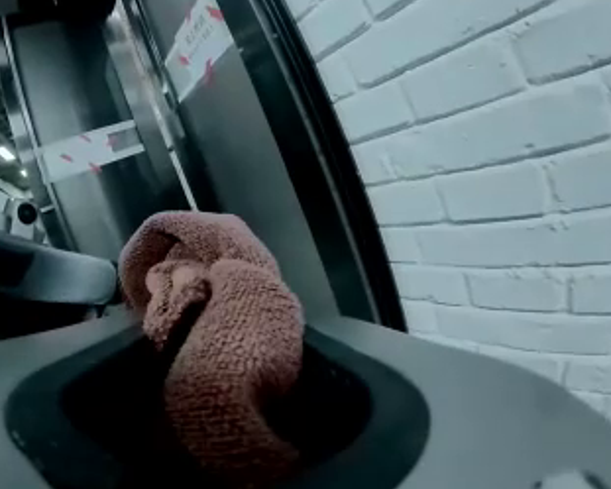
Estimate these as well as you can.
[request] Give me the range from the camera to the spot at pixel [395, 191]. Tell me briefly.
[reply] It's 39.8 centimetres away.
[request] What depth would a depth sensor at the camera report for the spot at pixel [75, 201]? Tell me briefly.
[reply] Depth: 154.2 centimetres.
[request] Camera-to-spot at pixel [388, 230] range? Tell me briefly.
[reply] Maybe 44.2 centimetres.
